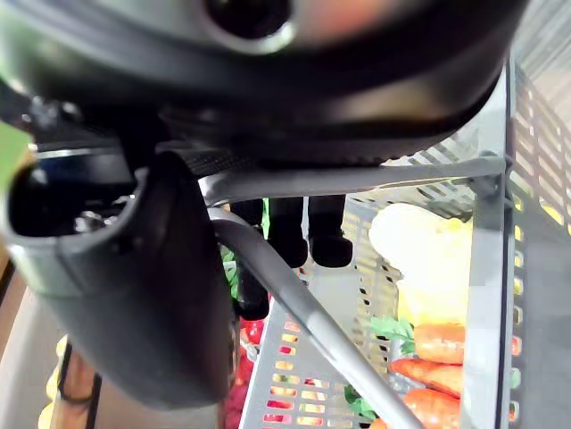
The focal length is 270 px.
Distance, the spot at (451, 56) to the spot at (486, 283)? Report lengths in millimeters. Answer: 131 millimeters
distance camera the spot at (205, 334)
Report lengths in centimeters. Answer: 6.2 centimeters
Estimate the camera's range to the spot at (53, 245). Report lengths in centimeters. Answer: 3.7 centimeters
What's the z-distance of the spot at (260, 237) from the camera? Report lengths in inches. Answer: 3.3 inches
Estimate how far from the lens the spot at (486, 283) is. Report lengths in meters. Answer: 0.136 meters
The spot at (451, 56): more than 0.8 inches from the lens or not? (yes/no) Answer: yes
